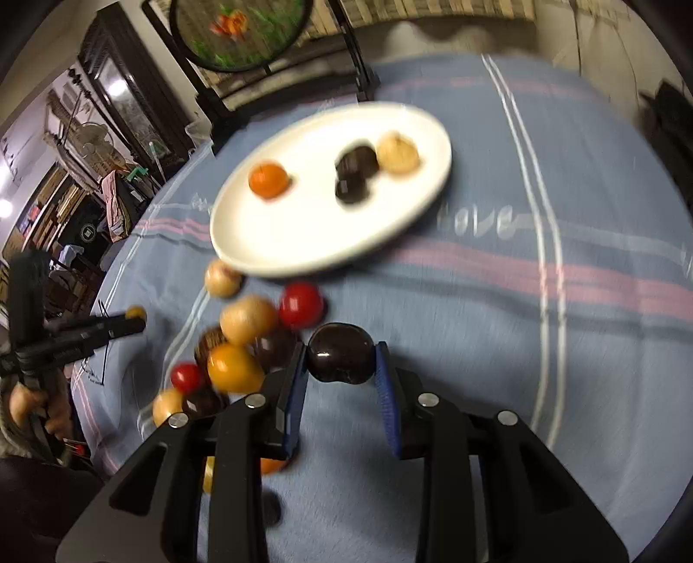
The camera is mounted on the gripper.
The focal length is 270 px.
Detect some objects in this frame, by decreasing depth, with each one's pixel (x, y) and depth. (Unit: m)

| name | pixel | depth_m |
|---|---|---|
| black metal stand | [225, 122] | 0.482 |
| orange ball | [267, 179] | 0.263 |
| white oval plate | [305, 229] | 0.240 |
| beige ball | [221, 281] | 0.227 |
| beige ball | [396, 154] | 0.210 |
| yellow ball | [134, 311] | 0.207 |
| red ball | [301, 305] | 0.180 |
| red ball | [186, 377] | 0.179 |
| beige ball | [250, 317] | 0.175 |
| orange ball | [168, 402] | 0.169 |
| orange ball | [231, 368] | 0.162 |
| orange ball | [268, 466] | 0.126 |

